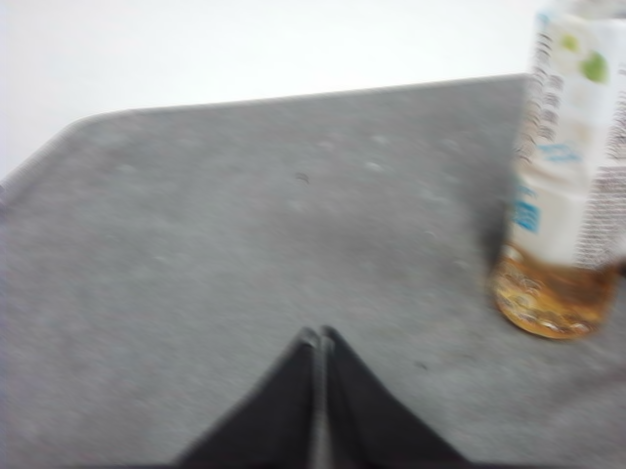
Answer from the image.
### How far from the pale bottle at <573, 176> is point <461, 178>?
24.2 cm

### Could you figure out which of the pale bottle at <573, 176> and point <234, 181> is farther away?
point <234, 181>

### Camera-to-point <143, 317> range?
32.7 cm

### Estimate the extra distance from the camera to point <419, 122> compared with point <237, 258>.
21.9 cm

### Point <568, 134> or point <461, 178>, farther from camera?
point <461, 178>

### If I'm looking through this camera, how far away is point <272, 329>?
30.3 cm

